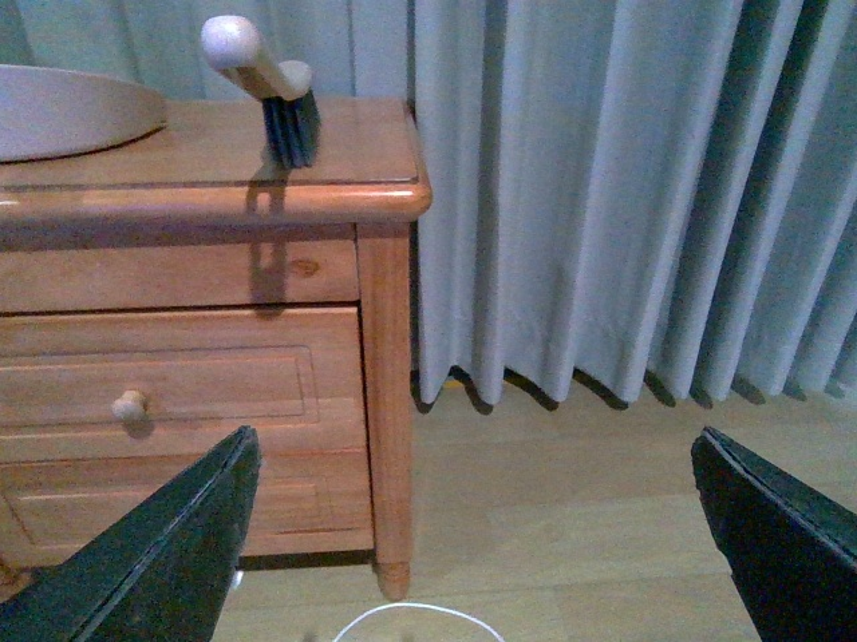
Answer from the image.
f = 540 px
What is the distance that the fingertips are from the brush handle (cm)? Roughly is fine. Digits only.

29

